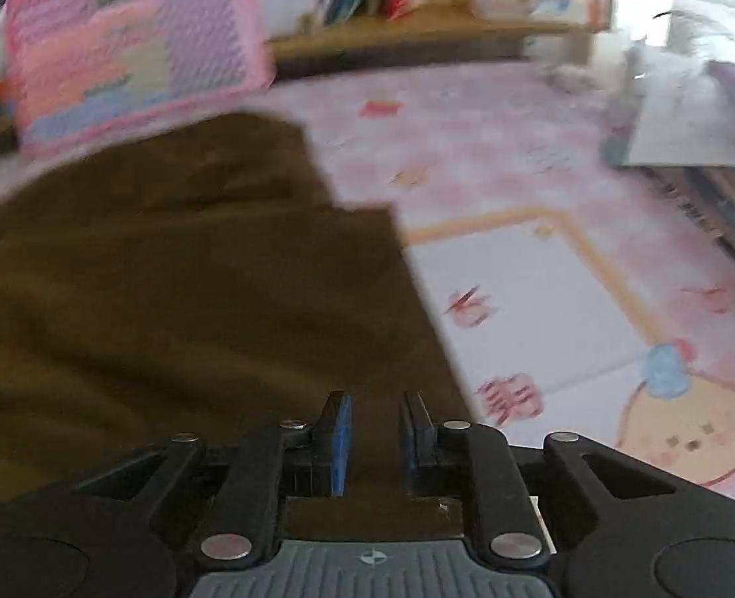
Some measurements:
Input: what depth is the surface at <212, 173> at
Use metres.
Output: 0.345 m
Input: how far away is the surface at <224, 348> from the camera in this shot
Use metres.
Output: 0.251 m
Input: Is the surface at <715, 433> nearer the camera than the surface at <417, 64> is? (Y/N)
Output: Y
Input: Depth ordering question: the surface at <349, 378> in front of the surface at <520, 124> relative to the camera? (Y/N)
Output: Y
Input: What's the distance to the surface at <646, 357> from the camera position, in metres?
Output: 0.247 m
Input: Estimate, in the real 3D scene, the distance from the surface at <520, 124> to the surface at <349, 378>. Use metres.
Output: 0.330 m
